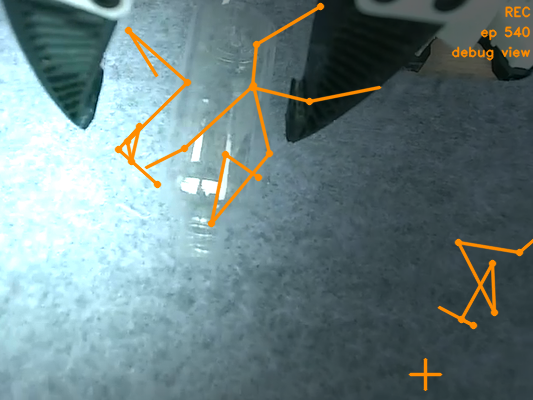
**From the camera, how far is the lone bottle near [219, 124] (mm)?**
184

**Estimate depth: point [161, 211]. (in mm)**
169

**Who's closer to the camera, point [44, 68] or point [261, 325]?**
point [44, 68]

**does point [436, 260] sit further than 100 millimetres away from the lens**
yes

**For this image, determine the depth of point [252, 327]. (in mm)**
152

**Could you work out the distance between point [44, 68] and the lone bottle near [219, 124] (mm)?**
100

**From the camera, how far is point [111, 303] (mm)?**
156

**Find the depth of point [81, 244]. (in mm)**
165

